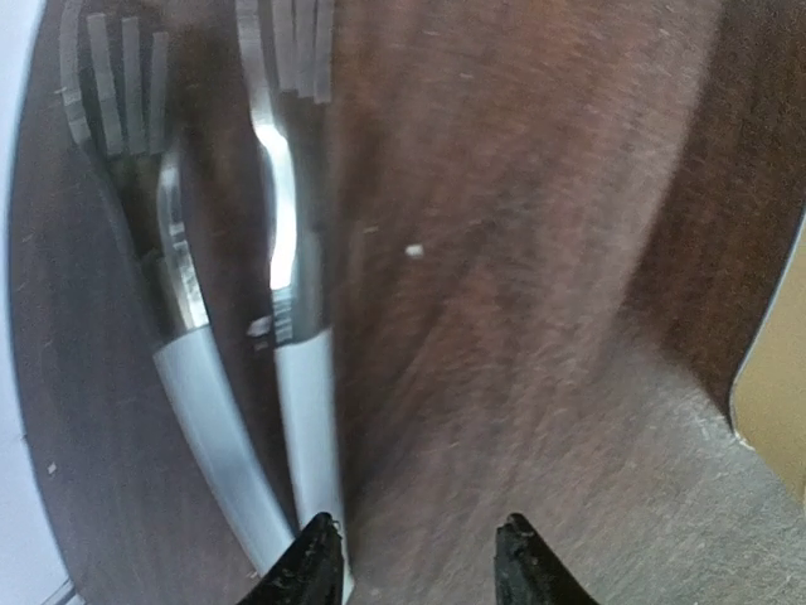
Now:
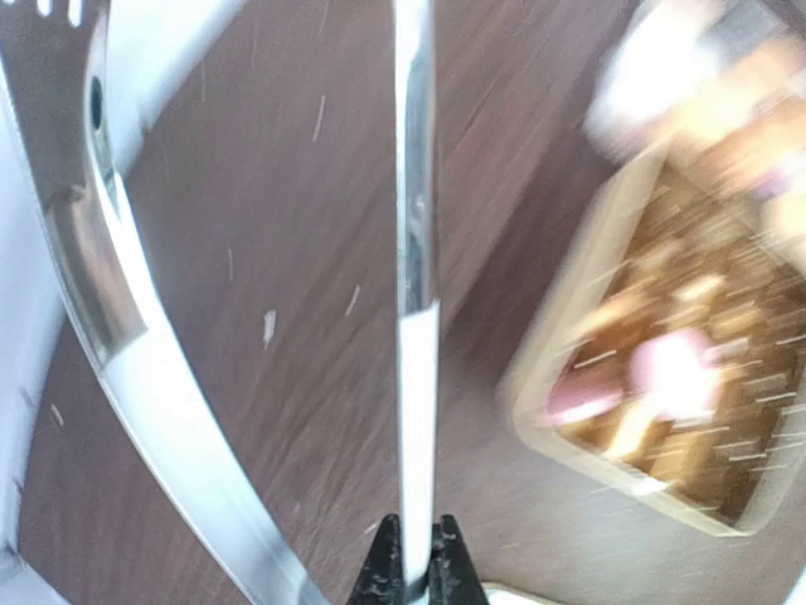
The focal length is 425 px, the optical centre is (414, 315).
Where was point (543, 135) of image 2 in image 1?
out of view
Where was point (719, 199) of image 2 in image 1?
out of view
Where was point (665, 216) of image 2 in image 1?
out of view
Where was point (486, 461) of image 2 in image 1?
[726, 485]
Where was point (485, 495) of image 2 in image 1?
[711, 534]
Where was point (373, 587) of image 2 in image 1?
on the gripper
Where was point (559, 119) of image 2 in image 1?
out of view
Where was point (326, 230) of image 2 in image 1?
[353, 29]
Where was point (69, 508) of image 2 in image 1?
[94, 547]
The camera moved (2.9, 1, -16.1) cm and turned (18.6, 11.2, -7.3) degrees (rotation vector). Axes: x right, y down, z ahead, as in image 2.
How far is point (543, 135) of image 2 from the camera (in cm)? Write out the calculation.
In image 1: out of view, so can't triangulate
Depth by eye ~ 28.0 cm
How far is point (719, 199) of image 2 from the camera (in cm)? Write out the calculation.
In image 1: out of view, so can't triangulate
Depth by eye ~ 26.4 cm
